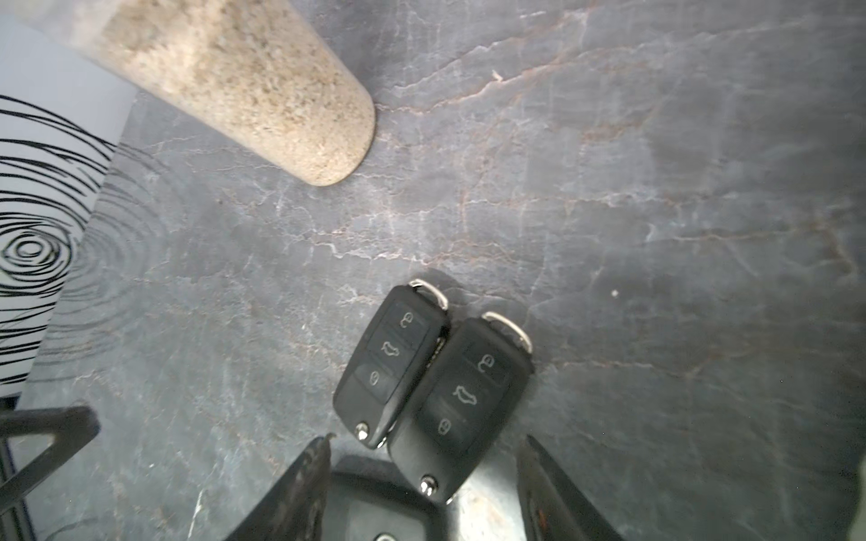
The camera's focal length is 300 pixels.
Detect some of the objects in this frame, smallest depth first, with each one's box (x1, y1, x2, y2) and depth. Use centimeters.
1. clear container of grain: [0, 0, 375, 185]; 11.0 cm
2. black car key fob: [387, 312, 534, 503]; 11.1 cm
3. black car key fob: [322, 472, 447, 541]; 12.3 cm
4. black car key fob: [333, 279, 449, 449]; 12.7 cm

